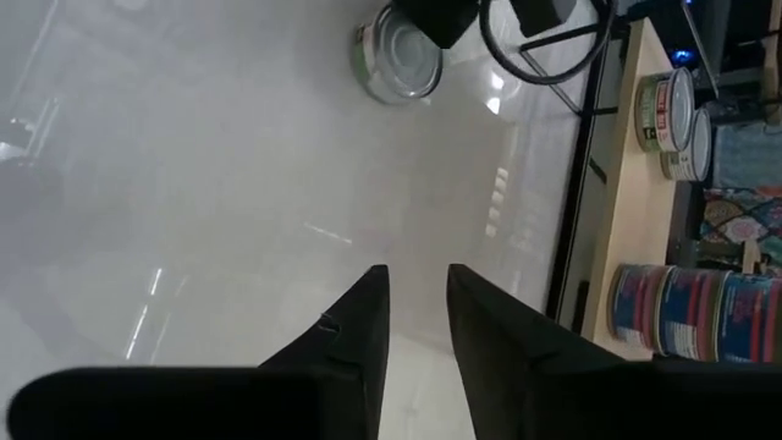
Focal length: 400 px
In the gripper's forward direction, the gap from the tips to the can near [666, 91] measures 316 mm.
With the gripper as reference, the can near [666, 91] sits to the right.
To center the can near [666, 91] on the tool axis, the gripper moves 265 mm to the right and 37 mm up.
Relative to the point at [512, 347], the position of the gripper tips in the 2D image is higher.
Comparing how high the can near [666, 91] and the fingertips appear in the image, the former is higher.
